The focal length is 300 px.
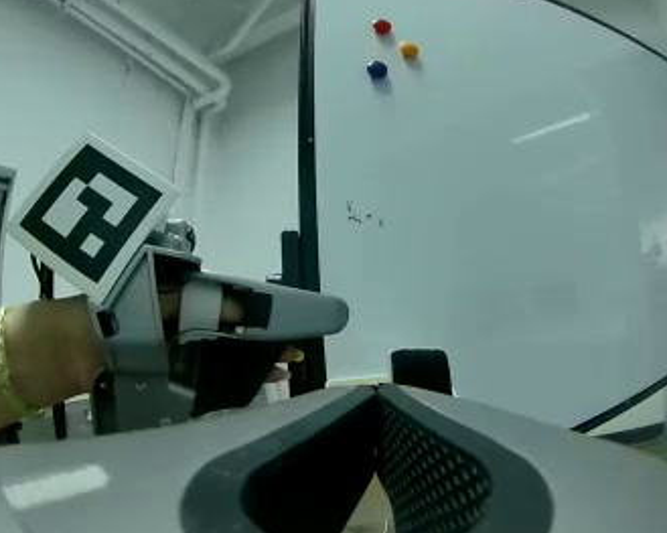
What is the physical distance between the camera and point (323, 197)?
0.35 metres

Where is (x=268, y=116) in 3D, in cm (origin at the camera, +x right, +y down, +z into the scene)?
(-54.2, -117.8, 227.6)

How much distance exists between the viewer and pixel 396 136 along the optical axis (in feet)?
1.22

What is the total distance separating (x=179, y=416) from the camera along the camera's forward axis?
0.15 m

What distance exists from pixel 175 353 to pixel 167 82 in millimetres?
2764

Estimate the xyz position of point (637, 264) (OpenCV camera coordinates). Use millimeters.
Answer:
(542, 9, 392)

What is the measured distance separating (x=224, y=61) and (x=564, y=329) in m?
3.26

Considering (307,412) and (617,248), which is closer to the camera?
(307,412)

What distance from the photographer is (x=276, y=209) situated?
215.7cm

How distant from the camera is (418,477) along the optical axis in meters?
0.08

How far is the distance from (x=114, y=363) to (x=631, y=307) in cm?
65.8

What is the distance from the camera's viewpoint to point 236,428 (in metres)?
0.08

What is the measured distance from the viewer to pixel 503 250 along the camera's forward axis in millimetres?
368

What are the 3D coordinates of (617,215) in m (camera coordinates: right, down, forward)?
(0.499, -0.082, 0.399)

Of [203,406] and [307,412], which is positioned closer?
[307,412]

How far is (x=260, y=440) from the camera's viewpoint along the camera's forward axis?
7.5 cm

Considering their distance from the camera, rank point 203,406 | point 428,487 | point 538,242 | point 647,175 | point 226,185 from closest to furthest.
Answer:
1. point 428,487
2. point 203,406
3. point 538,242
4. point 647,175
5. point 226,185

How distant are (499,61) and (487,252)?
34.7 centimetres

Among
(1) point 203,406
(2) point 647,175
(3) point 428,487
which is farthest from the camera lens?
(2) point 647,175

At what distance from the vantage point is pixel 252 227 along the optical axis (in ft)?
7.33

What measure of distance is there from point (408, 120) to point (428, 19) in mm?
227

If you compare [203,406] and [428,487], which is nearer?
[428,487]

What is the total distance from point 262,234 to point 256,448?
2.19 meters
